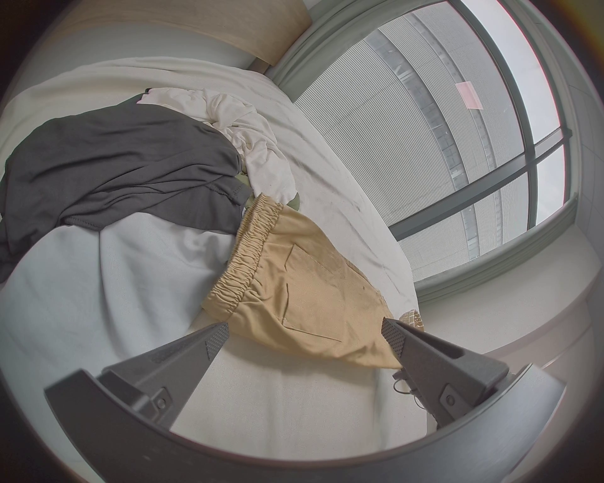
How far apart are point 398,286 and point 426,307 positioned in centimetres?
139.3

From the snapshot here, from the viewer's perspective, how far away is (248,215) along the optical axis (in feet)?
0.60

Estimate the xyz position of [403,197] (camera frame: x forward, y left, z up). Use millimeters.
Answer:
(1199, -855, 367)

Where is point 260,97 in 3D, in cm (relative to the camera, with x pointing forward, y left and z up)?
(48.9, 15.9, 55.3)

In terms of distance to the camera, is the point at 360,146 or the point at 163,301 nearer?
the point at 163,301

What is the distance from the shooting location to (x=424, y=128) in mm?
810

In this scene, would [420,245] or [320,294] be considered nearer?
[320,294]

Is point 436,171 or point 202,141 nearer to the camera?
point 202,141

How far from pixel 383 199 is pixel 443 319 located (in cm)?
152.0

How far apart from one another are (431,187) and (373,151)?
0.59 metres

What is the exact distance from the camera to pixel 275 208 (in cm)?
20.2

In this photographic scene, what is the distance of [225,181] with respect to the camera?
0.19m

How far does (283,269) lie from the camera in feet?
0.63

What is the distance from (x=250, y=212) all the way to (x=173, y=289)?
116mm

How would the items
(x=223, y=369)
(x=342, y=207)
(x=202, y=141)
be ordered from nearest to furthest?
(x=223, y=369) → (x=202, y=141) → (x=342, y=207)

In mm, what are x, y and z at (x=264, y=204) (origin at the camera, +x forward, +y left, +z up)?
(194, 45, 46)

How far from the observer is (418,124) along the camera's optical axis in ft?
2.67

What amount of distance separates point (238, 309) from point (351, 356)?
7.35 inches

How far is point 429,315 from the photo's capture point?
4.856 feet

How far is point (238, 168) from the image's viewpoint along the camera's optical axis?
21.3 cm

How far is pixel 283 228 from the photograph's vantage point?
207mm

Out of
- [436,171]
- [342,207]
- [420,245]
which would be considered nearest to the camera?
[342,207]

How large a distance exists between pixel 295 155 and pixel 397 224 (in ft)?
4.23
